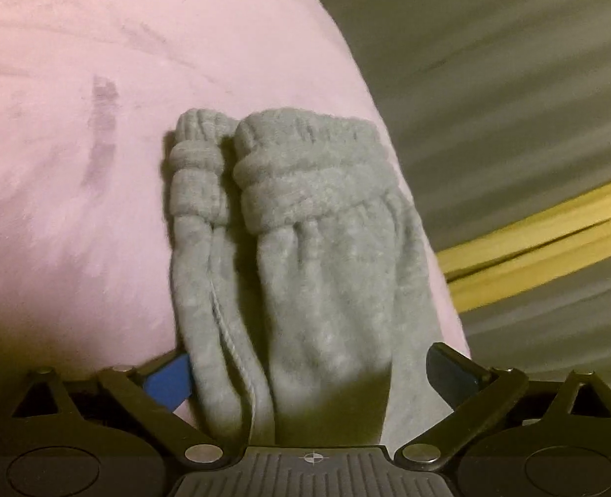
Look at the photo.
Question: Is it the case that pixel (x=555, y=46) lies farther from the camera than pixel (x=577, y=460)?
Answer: Yes

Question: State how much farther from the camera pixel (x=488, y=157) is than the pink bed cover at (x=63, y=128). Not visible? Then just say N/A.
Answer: 32.0 inches

